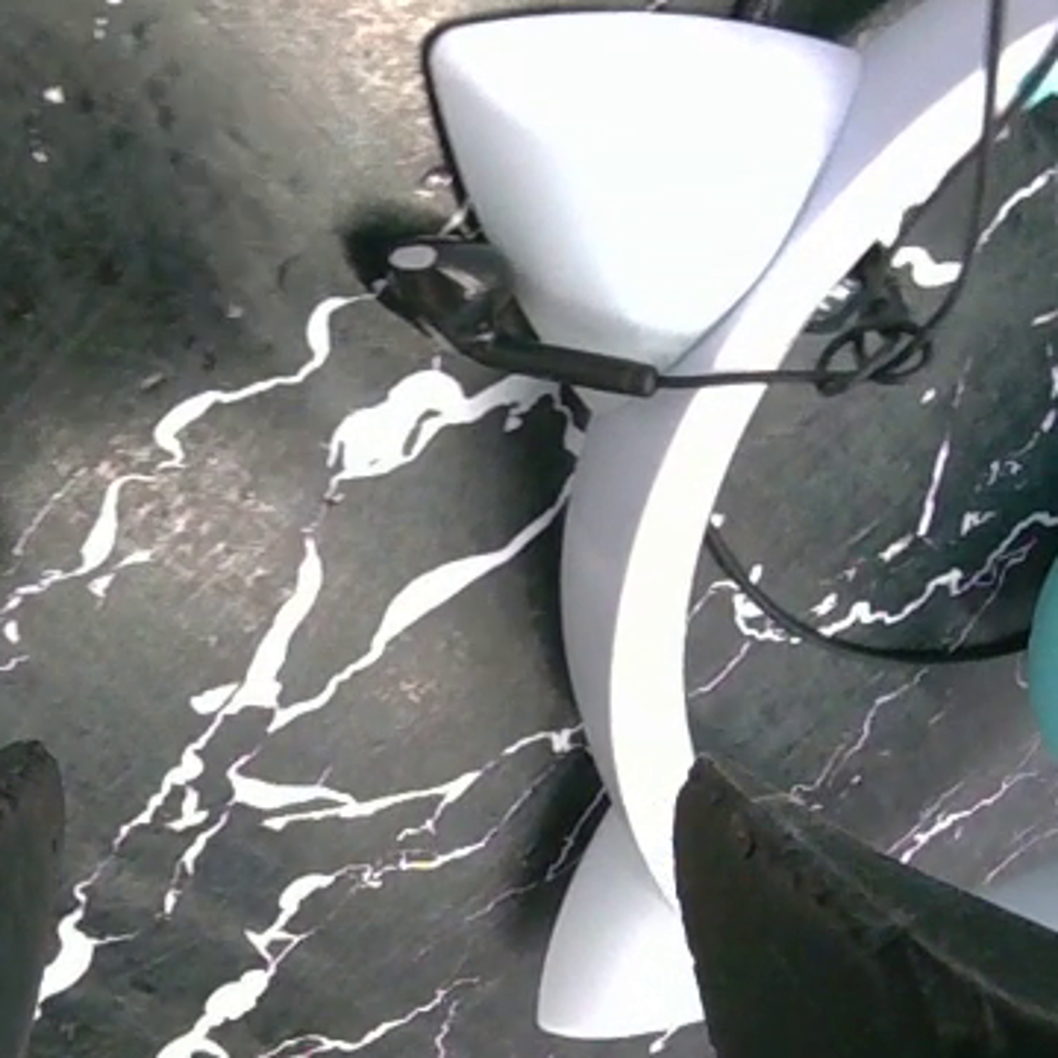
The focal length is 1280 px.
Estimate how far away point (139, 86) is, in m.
0.14
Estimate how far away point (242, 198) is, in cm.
15.4
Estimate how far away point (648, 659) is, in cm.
17.1
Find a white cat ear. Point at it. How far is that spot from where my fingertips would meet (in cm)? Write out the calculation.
Where the fingertips would meet: pixel (362, 781), depth ≈ 14.9 cm
White cat ear: pixel (642, 124), depth ≈ 14.3 cm
Ahead = object depth - fingertip depth = 14.3 - 14.9 = -0.6 cm
Right of the fingertips ≈ 3.2 cm
Down from the fingertips ≈ -7.5 cm
Distance = √(ahead² + right² + down²) = √((-0.6)² + 3.2² + (-7.5)²) = 8.2 cm
